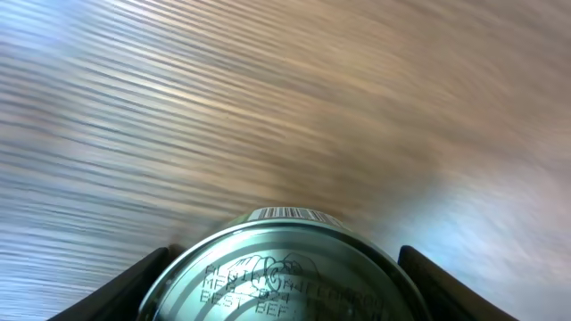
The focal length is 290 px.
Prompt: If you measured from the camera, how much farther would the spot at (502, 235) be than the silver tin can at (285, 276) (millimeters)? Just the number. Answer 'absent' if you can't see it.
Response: 59

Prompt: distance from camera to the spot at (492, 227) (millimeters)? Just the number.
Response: 131

